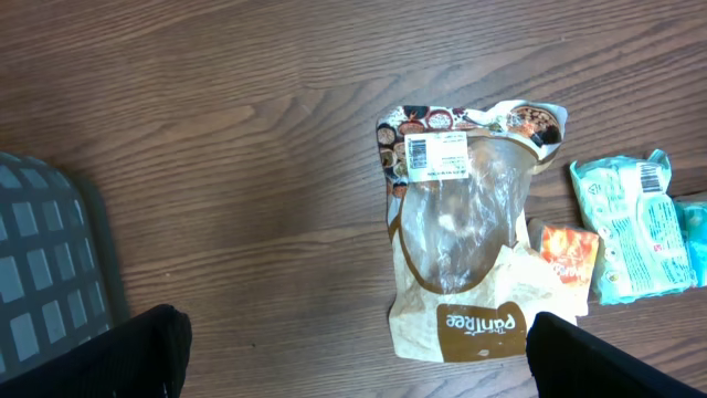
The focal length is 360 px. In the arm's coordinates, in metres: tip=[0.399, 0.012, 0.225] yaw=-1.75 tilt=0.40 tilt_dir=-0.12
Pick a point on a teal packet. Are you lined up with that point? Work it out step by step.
Teal packet: pixel (642, 270)
Spot straight below the gripper: (359, 224)
Error right in the picture ~ 0.231 m
Error up in the picture ~ -0.031 m
Picture right, in the arm's axes = (cos(yaw), sin(yaw)) = (cos(-1.75), sin(-1.75)) = (-0.178, -0.984)
Picture up, in the arm's axes = (-sin(yaw), cos(yaw)) = (0.984, -0.178)
Move = error right * picture right + error up * picture up = 0.231 * (-0.178, -0.984) + (-0.031) * (0.984, -0.178) = (-0.072, -0.222) m
Goal = tip + move = (0.399, 0.012) + (-0.072, -0.222) = (0.327, -0.210) m
Distance to move = sqrt((-0.072)**2 + (-0.222)**2) = 0.233 m
Lined up (within 0.02 m)? 0.233 >= 0.02, so no
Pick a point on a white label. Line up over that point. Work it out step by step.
White label: pixel (435, 149)
Spot straight below the gripper: (359, 224)
Error right in the picture ~ 0.060 m
Error up in the picture ~ 0.065 m
Picture right, in the arm's axes = (cos(yaw), sin(yaw)) = (cos(-1.75), sin(-1.75)) = (-0.178, -0.984)
Picture up, in the arm's axes = (-sin(yaw), cos(yaw)) = (0.984, -0.178)
Move = error right * picture right + error up * picture up = 0.060 * (-0.178, -0.984) + 0.065 * (0.984, -0.178) = (0.053, -0.071) m
Goal = tip + move = (0.399, 0.012) + (0.053, -0.071) = (0.452, -0.059) m
Distance to move = sqrt(0.053**2 + (-0.071)**2) = 0.089 m
Lined up before moving (within 0.02 m)? 0.089 >= 0.02, so no
